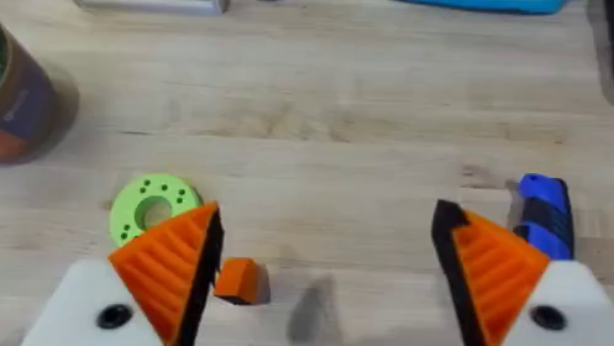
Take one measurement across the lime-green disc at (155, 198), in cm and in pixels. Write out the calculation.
Real span: about 8.3 cm
Endpoints: (110, 222), (185, 183)
Apparent span = sqrt((185 - 110)^2 + (222 - 183)^2) = 85 px
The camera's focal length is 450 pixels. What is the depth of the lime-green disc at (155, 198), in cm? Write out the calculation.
Depth = focal length * real span / apparent span = 450 * 8.3 / 85 = 43.9 cm
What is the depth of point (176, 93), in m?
0.511
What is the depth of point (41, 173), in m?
0.484
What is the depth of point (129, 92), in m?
0.513
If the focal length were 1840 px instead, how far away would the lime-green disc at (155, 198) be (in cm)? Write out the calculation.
Depth = focal length * real span / apparent span = 1840 * 8.3 / 85 = 179.7 cm
